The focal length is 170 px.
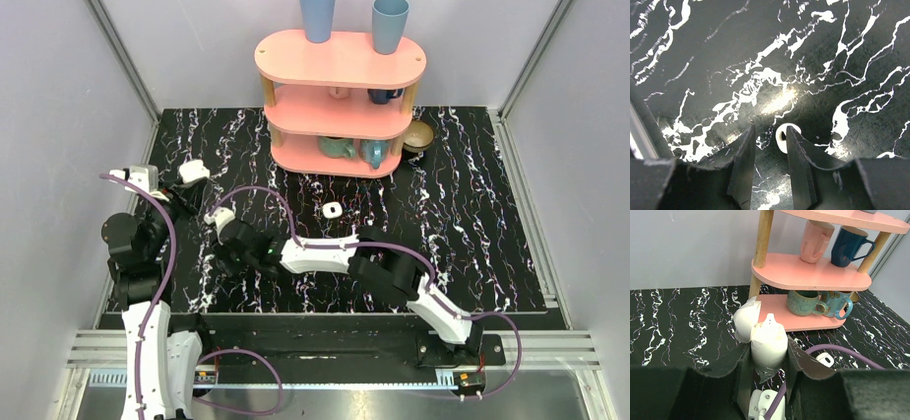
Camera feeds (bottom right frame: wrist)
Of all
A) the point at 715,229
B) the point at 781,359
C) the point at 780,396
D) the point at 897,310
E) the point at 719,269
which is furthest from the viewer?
the point at 897,310

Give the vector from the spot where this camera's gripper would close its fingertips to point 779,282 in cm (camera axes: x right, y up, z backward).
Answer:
(2.5, 10.5, -27.8)

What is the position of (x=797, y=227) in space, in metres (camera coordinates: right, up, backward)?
(0.098, 0.322, -0.614)

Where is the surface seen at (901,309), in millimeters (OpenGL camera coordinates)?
(653, 33, -838)

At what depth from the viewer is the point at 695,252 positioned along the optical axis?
559 mm

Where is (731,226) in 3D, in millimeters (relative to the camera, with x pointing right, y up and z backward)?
(-124, 288, -539)

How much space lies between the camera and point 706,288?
660 mm

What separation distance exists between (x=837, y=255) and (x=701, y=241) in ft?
1.436

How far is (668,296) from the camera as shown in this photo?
1.936 ft

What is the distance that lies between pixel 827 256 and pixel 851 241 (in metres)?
0.243

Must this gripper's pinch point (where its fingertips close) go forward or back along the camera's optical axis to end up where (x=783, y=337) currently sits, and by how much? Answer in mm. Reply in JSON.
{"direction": "back", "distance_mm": 41}

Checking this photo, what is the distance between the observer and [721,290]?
2.197 feet

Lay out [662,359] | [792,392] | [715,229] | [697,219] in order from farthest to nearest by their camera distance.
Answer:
[715,229] > [697,219] > [662,359] > [792,392]

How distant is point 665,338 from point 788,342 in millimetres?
466

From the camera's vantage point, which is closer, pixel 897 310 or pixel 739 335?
pixel 739 335

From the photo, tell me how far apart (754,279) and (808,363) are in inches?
16.44

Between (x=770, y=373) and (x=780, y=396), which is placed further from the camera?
(x=780, y=396)

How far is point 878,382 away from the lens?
3.8 cm

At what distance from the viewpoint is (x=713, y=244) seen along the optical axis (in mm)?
562

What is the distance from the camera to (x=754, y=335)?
0.107 meters

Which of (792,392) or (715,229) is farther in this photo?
(715,229)

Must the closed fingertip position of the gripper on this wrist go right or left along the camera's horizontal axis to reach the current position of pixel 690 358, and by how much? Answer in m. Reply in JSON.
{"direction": "left", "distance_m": 0.207}

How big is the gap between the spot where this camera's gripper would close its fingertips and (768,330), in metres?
0.040

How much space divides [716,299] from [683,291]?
0.120 m

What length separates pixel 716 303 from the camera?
2.004 feet

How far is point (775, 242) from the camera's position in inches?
24.75
